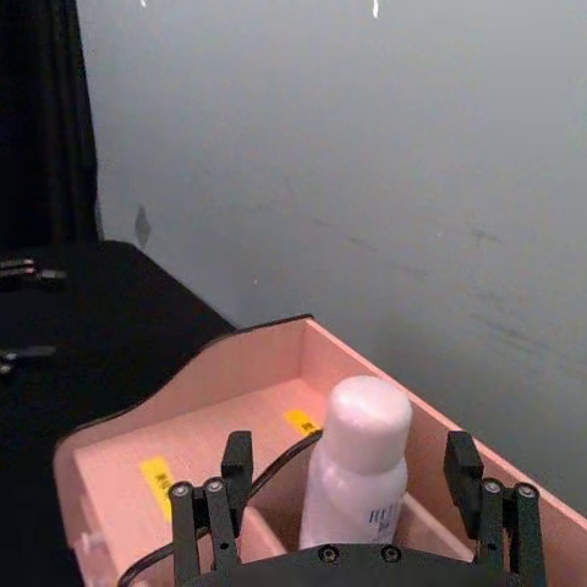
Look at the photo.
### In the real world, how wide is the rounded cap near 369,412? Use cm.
3.4 centimetres.

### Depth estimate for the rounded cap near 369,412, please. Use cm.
19.0 centimetres.

